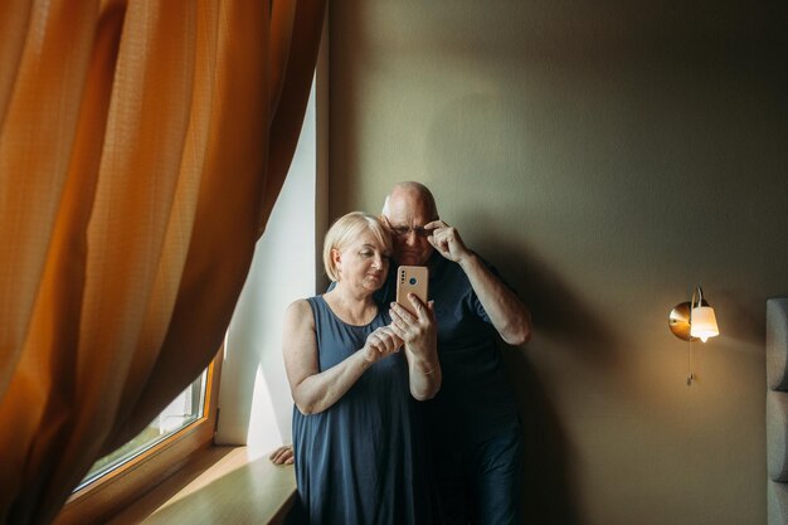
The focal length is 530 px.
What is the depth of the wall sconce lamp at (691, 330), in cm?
183.2
